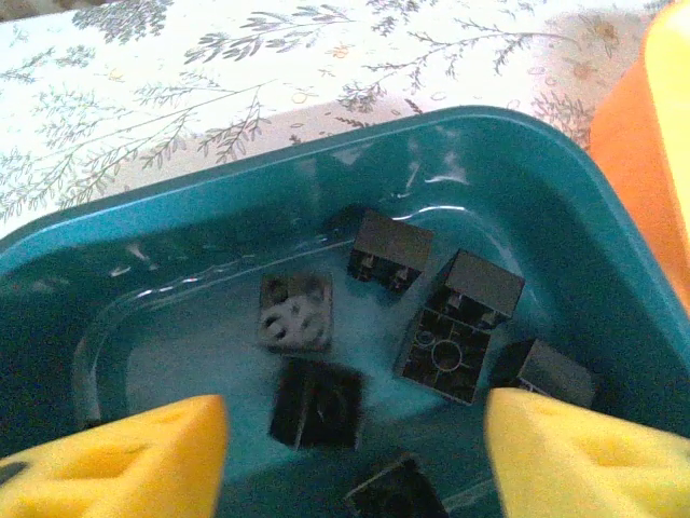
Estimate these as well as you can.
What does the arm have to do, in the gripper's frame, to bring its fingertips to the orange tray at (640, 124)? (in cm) Right by 13 cm, up by 5 cm and forward by 12 cm.
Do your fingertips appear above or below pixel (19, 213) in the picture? Below.
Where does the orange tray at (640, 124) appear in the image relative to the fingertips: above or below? Above.
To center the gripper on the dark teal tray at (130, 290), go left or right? Left.
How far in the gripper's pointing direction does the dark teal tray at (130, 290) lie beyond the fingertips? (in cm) About 10 cm.
